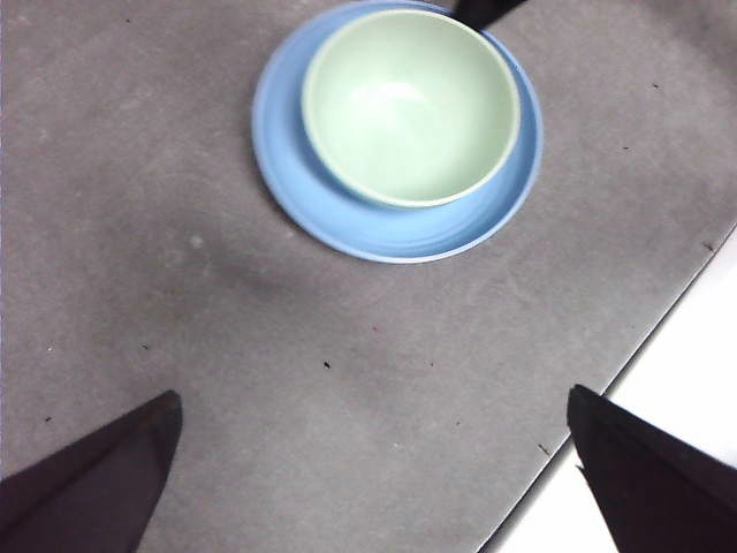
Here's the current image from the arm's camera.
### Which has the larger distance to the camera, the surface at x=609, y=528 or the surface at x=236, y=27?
the surface at x=236, y=27

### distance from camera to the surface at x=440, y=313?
15 inches

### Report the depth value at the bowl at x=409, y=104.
17 inches

